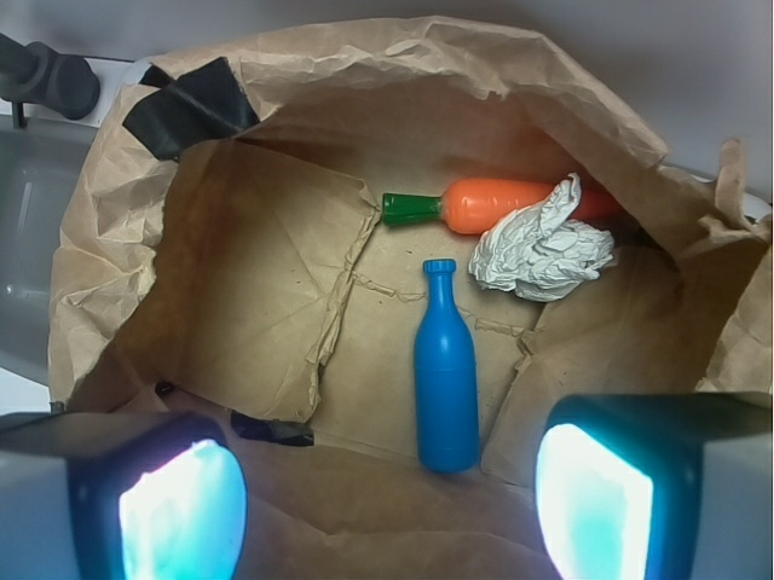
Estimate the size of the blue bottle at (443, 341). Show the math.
Physical span ~ 11.0 cm
Opposite edges: (440, 260), (450, 471)
Span in the image = sqrt((450 - 440)**2 + (471 - 260)**2) = 211 px
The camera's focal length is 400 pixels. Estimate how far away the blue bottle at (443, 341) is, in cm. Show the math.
Distance from the camera = focal length * physical span / span in the image = 400 * 11.0 / 211 = 20.9 cm
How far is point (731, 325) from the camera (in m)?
0.112
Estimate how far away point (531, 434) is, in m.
0.219
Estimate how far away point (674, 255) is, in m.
0.156
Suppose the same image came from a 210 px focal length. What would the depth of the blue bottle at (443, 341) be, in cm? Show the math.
Distance from the camera = focal length * physical span / span in the image = 210 * 11.0 / 211 = 10.9 cm
